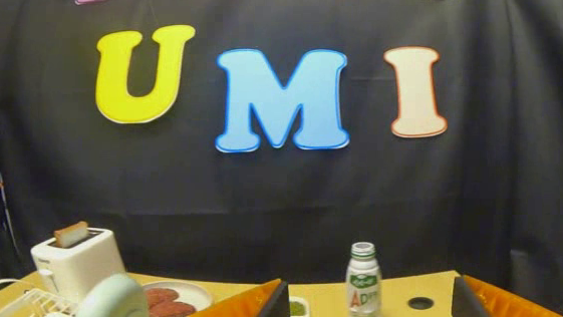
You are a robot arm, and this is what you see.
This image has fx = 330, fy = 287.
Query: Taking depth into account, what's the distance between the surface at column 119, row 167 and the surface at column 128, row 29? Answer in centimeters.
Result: about 45.5 cm
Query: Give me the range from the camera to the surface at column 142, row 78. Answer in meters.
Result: about 0.847 m
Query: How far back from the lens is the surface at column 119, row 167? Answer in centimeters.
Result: about 84.0 cm
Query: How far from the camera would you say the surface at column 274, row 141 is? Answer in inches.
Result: about 33.5 in
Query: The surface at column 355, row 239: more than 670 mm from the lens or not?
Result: yes
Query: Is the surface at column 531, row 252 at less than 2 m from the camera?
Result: yes
